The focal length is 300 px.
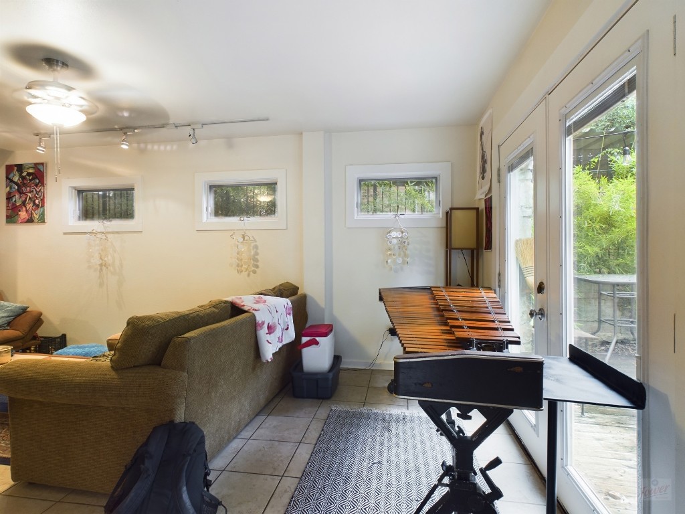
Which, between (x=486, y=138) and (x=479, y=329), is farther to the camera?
(x=486, y=138)

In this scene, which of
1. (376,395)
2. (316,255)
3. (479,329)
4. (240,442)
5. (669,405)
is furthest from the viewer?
(316,255)

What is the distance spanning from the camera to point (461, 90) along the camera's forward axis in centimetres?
250

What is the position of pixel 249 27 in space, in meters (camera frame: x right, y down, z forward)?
(-0.55, -1.36, 1.77)

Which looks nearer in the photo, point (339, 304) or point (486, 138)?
point (486, 138)

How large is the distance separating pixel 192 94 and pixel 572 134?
2.74 meters

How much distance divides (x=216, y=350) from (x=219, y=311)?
0.32 m

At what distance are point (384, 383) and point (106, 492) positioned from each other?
7.10 ft

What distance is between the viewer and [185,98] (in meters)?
2.62

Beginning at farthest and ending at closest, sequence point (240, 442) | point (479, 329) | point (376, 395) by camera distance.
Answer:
1. point (376, 395)
2. point (240, 442)
3. point (479, 329)

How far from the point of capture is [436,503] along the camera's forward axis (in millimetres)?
1069

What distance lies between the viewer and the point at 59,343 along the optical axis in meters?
3.69

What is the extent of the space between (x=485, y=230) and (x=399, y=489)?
2.12 m

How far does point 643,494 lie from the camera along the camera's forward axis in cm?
90

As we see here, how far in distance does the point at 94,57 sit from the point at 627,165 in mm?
3028

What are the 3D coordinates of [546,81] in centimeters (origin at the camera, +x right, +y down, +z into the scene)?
(107, -92, 157)

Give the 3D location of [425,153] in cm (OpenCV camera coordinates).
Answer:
(91, -113, 329)

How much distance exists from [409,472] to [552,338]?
3.56 feet

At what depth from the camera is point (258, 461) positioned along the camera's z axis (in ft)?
5.97

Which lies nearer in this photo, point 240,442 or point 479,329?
point 479,329

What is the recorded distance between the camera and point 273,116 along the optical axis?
2.98 metres

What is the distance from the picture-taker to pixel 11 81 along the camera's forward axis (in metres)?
2.34

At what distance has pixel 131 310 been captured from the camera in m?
3.71
